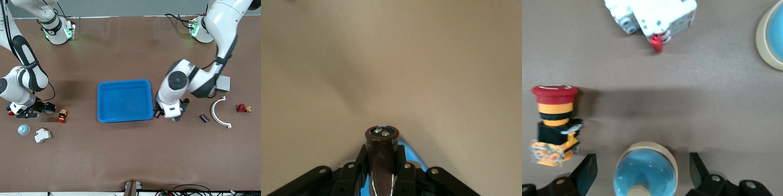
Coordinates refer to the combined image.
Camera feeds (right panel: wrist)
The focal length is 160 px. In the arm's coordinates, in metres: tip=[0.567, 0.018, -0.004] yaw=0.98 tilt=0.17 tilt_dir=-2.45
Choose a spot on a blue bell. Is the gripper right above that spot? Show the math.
Blue bell: at (645, 171)
Where the gripper would land: (642, 156)
Offset right in the picture ≈ 0.008 m
Offset up in the picture ≈ -0.001 m
Picture right, in the arm's axes = (cos(yaw), sin(yaw)) = (cos(0.98), sin(0.98)) = (0.557, 0.830)
Picture up, in the arm's axes = (-sin(yaw), cos(yaw)) = (-0.830, 0.557)
Move = offset right × picture right + offset up × picture up = 0.008 × (0.557, 0.830) + (-0.001) × (-0.830, 0.557) = (0.005, 0.006) m
Target = tip + move = (0.567, 0.018) + (0.005, 0.006) = (0.572, 0.024) m
Length of the move = √(0.005² + 0.006²) = 0.008 m
Lined up (within 0.02 m)? 0.008 < 0.02, so yes
